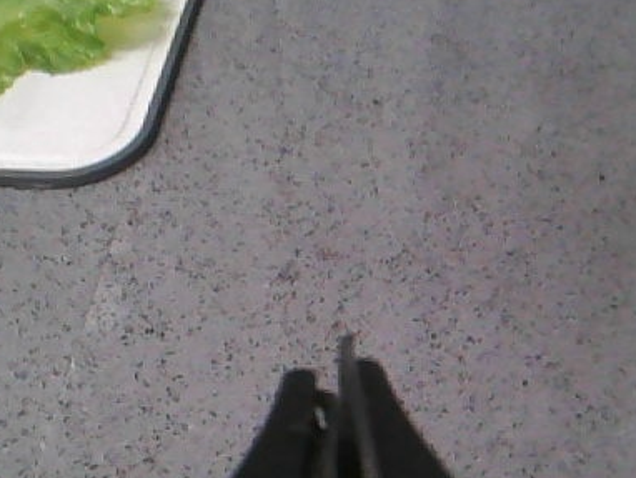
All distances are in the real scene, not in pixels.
Operator: How much distance lies between pixel (551, 318) and pixel (39, 462), point to point? No need to be exact. Use a full sentence.
Robot: The distance of pixel (551, 318) from pixel (39, 462) is about 215 mm.
Operator: Is the separation between pixel (385, 348) and the camera under 700 mm? (Y/N)
Robot: Y
Operator: From this vantage point, how far off is pixel (500, 442)? No need to be exact. Use a full sentence.
Robot: Pixel (500, 442) lies at roughly 316 mm from the camera.
Operator: how much farther is pixel (67, 75) compared to pixel (39, 462)
No need to be exact. Use a full sentence.
Robot: Taking pixel (39, 462) as the reference, pixel (67, 75) is farther away by 149 mm.
